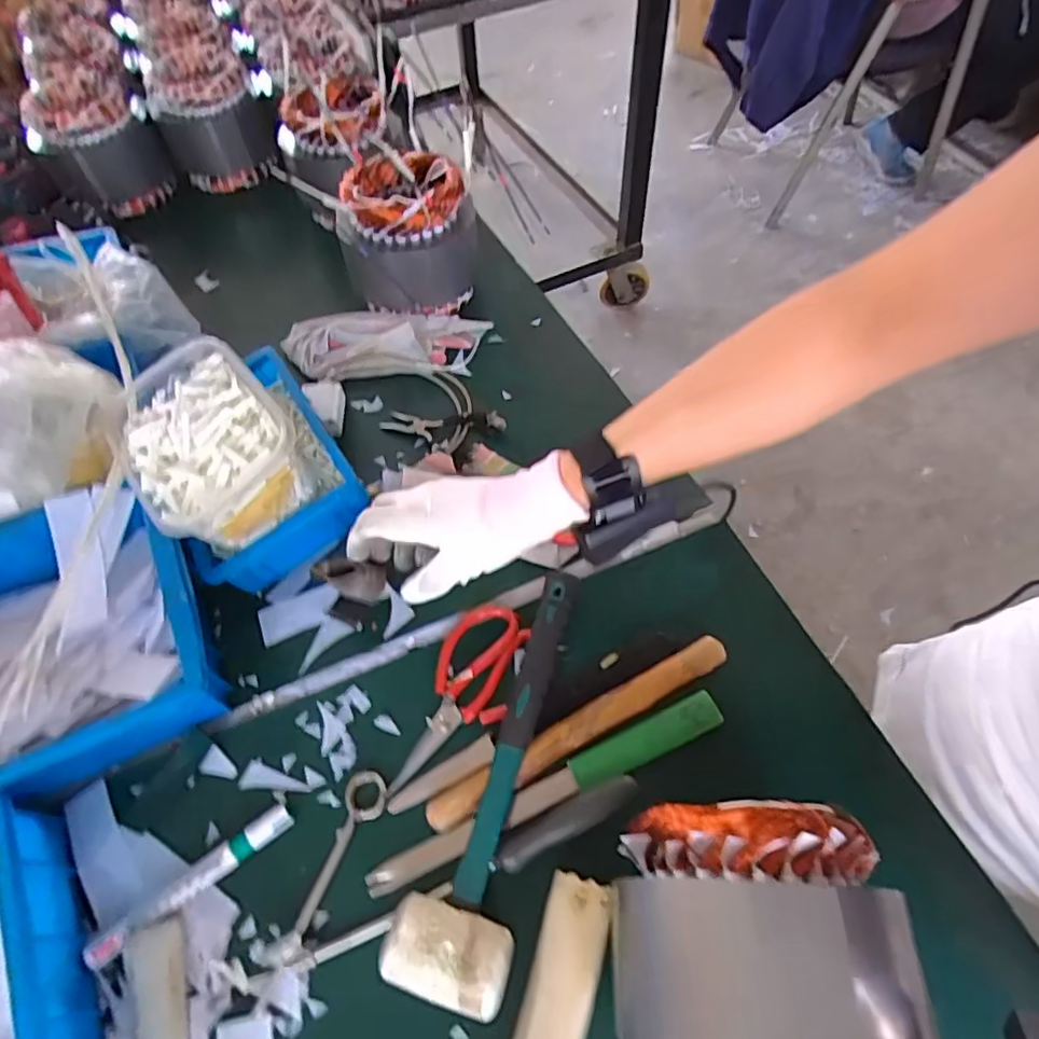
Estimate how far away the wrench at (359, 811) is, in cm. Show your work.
Edge pixels: (370, 769), (290, 965)
Actual size parallel to the image plane ≈ 14.5 cm
Apparent size = √((370 − 290)² + (965 − 769)²) = 212 px
Focal length ≈ 620 px
Distance = focal length × actual size ÷ apparent size = 620 × 14.5 ÷ 212 = 42.4 cm
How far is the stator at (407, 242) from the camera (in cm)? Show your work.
Edge pixels: (410, 151), (411, 313)
Actual size parallel to the image plane ≈ 17.9 cm
Apparent size = √((411 − 410)² + (313 − 151)²) = 162 px
Distance = focal length × actual size ÷ apparent size = 620 × 17.9 ÷ 162 = 68.5 cm
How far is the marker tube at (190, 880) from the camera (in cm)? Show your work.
Edge pixels: (84, 963), (288, 811)
Actual size parallel to the image plane ≈ 17.3 cm
Apparent size = √((288 − 84)² + (963 − 811)²) = 254 px
Distance = focal length × actual size ÷ apparent size = 620 × 17.3 ÷ 254 = 42.2 cm
